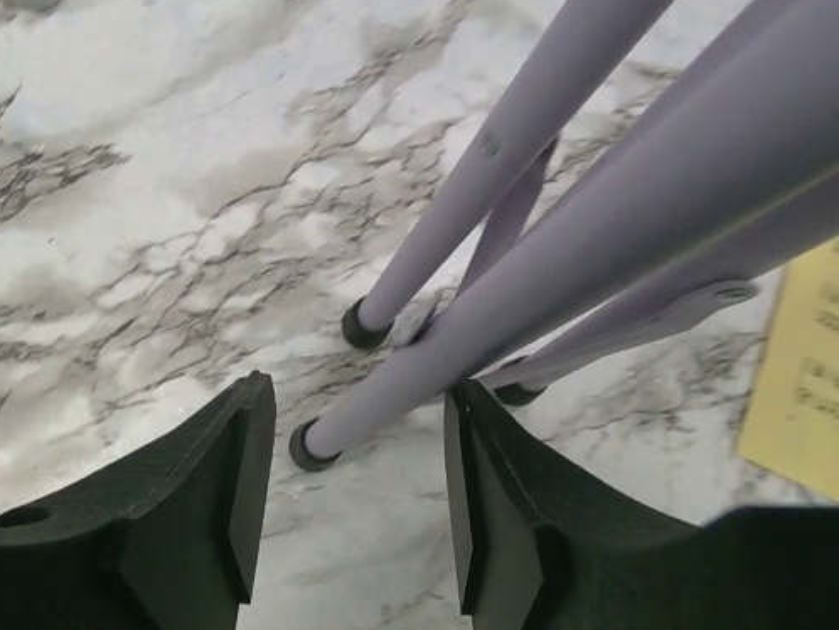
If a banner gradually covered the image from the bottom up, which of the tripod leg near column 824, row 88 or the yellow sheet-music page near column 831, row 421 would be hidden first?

The yellow sheet-music page.

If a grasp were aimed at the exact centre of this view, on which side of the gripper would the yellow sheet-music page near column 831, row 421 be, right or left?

Right.

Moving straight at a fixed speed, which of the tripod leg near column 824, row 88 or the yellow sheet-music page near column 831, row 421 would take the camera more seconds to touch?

The yellow sheet-music page.

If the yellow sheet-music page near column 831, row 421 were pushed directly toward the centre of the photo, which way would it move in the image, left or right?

Left.

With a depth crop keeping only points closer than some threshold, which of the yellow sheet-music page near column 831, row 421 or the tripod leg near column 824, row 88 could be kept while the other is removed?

The tripod leg.

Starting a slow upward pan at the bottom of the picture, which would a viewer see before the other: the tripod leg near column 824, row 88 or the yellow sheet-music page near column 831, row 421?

The yellow sheet-music page.

